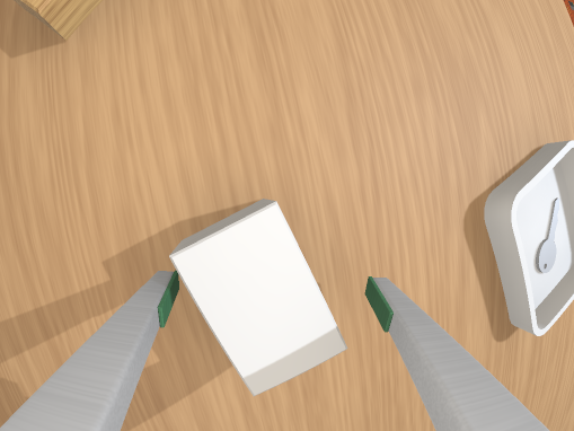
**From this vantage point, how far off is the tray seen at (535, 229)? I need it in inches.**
7.2

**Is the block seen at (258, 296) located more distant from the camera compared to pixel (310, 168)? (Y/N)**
N.

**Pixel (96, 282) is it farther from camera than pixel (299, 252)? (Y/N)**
Y.

